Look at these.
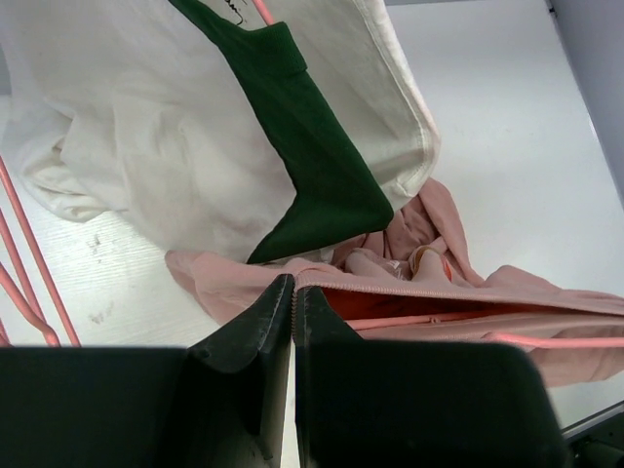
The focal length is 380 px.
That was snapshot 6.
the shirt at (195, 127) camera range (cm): 43.0
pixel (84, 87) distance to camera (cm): 41.8
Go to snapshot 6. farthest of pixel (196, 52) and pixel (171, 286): pixel (171, 286)
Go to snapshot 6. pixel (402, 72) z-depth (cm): 25.1
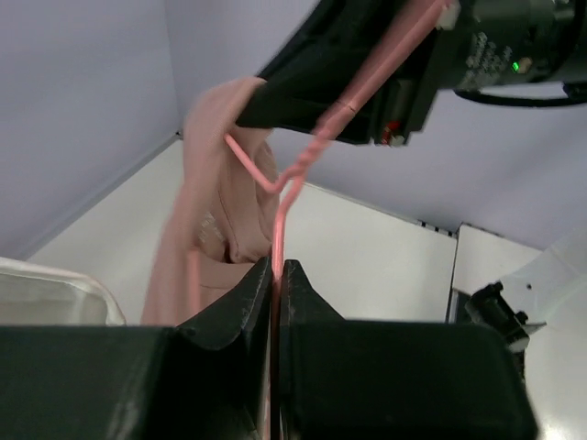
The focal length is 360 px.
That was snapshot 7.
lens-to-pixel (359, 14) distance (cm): 14.3
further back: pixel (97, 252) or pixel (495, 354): pixel (97, 252)
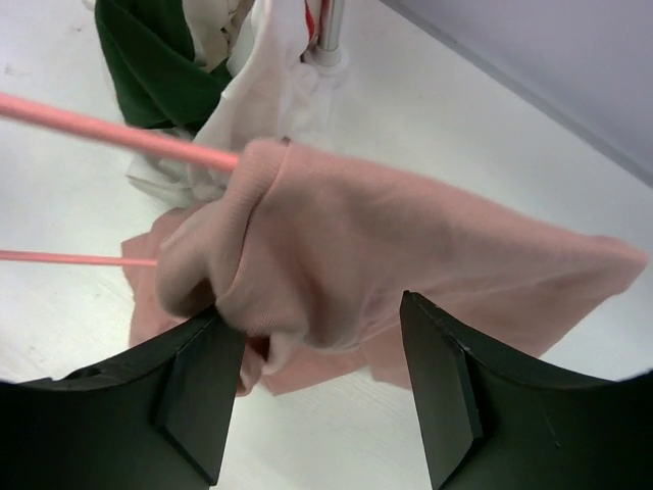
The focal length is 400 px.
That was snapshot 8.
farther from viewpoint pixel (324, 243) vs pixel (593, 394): pixel (324, 243)
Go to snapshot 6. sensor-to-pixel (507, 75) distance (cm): 64.4
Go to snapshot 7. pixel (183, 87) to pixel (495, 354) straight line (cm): 93.2
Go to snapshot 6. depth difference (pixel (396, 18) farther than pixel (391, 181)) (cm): 28.4
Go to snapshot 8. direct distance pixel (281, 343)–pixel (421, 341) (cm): 5.2
